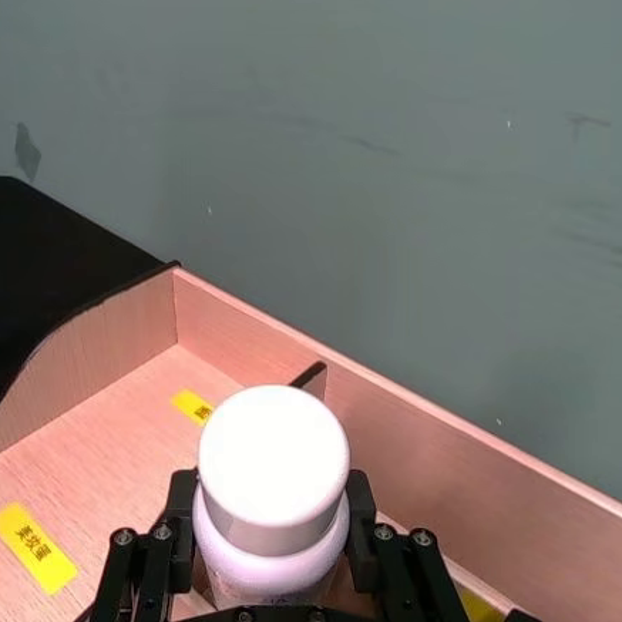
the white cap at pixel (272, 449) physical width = 1.3 inches
